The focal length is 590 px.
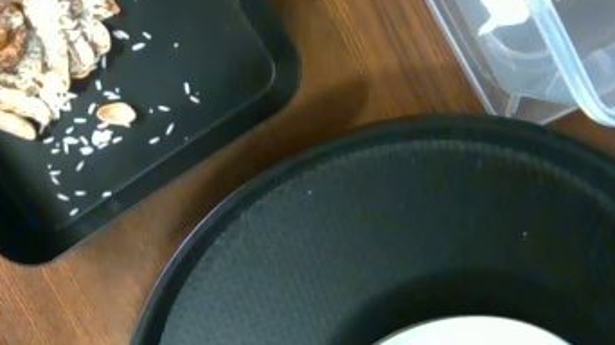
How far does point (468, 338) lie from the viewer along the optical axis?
35.4cm

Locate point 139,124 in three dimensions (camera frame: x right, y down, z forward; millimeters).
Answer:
(-96, -27, 323)

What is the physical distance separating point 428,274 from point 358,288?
4.2cm

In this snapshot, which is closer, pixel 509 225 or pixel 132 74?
pixel 132 74

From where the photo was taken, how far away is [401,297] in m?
0.358

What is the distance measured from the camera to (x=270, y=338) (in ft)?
1.152

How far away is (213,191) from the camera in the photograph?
335mm

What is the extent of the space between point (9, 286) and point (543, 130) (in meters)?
0.318

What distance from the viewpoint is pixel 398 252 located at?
0.353 meters

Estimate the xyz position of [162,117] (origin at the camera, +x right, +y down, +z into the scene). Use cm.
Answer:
(-8.2, -3.1, 32.4)

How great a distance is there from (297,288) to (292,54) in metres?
0.136

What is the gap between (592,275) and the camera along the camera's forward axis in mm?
369

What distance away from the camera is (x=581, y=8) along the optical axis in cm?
34.2

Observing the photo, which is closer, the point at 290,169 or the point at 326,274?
the point at 290,169

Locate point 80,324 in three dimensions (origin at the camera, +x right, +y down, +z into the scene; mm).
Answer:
(-138, 92, 337)

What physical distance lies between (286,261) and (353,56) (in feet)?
0.405

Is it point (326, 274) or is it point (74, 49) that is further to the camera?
point (326, 274)

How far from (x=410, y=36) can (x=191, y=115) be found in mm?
130

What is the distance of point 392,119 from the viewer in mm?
332

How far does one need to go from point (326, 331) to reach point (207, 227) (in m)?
0.099

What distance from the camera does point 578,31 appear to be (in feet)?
1.129
